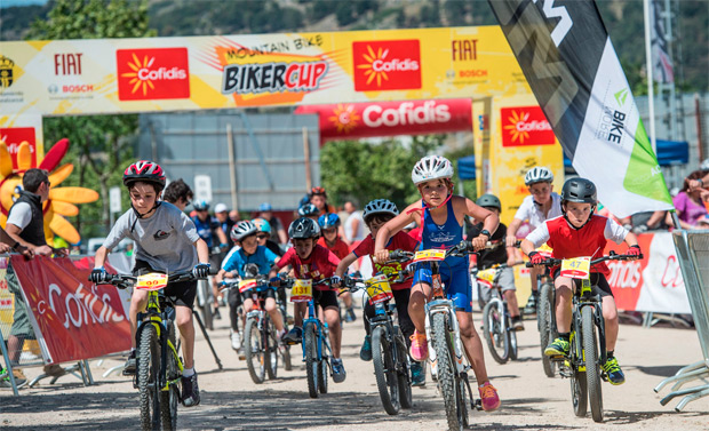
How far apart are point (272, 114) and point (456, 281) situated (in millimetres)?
37441

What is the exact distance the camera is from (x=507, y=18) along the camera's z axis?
29.5 feet

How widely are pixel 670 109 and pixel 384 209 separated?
1890 centimetres

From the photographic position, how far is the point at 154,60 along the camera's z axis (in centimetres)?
1809

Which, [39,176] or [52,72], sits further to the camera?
[52,72]

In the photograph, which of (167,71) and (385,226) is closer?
(385,226)

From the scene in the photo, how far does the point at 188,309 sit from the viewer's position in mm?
7961

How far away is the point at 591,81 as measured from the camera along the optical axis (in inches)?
353

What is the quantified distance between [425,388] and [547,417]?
2.44 m

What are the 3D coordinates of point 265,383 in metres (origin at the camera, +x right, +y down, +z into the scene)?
(-0.93, 1.77, 11.07)

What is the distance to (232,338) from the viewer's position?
13.4 metres

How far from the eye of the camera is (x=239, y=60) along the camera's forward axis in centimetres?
1831

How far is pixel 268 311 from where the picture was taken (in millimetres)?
11188

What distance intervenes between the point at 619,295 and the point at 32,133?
10.1 metres

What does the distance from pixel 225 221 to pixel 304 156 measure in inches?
1002

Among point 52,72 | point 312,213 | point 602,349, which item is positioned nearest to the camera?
point 602,349

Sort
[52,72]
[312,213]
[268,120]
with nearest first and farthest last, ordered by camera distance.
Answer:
[312,213] < [52,72] < [268,120]

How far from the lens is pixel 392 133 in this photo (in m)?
24.1

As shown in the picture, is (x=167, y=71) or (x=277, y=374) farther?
(x=167, y=71)

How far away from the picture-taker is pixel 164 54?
18.1 metres

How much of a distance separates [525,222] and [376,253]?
3922 millimetres

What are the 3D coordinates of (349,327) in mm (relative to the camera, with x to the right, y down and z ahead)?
(-91, 1987, 18625)

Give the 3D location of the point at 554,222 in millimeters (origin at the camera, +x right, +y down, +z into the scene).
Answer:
(1568, 54, 8258)
